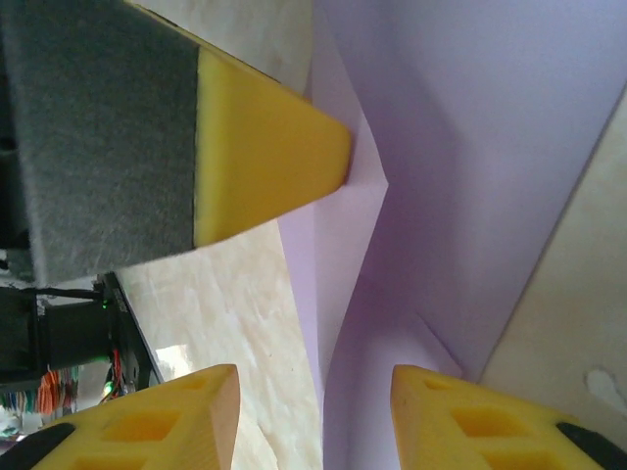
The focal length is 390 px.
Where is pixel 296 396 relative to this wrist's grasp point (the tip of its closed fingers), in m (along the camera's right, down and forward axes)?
(-0.008, 0.028, 0.061)

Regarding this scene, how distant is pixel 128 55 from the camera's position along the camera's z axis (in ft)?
0.196

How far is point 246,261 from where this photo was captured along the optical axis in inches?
7.19

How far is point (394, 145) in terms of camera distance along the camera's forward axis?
0.360 feet

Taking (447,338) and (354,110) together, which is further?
(354,110)

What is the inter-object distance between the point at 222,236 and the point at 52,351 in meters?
0.365

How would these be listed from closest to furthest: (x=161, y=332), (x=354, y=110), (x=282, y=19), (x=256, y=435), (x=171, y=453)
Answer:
(x=171, y=453)
(x=354, y=110)
(x=282, y=19)
(x=256, y=435)
(x=161, y=332)

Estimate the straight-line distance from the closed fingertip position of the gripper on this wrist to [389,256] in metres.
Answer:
0.042

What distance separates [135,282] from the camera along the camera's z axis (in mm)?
356

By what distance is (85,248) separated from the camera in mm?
67

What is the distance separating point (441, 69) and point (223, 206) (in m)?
0.066

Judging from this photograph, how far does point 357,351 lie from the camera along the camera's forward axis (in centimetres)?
12.6

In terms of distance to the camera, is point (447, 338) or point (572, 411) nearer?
point (572, 411)

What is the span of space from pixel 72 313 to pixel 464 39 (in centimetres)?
39.9

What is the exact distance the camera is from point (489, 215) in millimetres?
89

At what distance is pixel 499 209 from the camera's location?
0.087 metres

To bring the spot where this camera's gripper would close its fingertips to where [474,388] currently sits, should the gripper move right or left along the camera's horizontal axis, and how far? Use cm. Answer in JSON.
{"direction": "right", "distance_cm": 3.2}

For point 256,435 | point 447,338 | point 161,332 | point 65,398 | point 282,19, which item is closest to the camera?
point 447,338

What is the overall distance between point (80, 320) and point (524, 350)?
0.393m

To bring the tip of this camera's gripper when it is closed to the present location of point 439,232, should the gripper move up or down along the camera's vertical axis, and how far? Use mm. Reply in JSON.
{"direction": "up", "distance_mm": 37}

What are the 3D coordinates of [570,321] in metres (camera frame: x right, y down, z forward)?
(0.052, 0.017, 0.077)

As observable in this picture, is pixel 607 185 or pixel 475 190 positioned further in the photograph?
pixel 475 190

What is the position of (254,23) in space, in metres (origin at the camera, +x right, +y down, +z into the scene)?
(-0.026, -0.094, 0.167)

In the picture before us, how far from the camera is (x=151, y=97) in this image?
0.063 metres

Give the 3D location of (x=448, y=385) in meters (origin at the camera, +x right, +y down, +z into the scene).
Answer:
(0.028, 0.030, 0.078)
